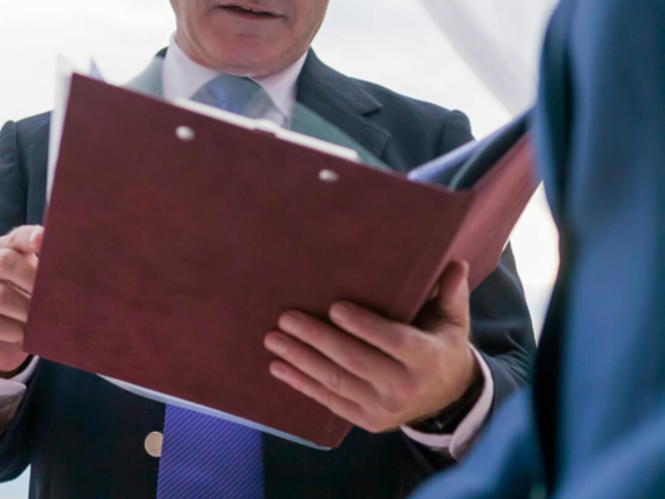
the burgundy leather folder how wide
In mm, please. 197
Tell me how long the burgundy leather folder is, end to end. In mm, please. 310
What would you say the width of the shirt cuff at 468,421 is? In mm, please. 70
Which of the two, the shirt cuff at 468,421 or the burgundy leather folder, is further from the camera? shirt cuff
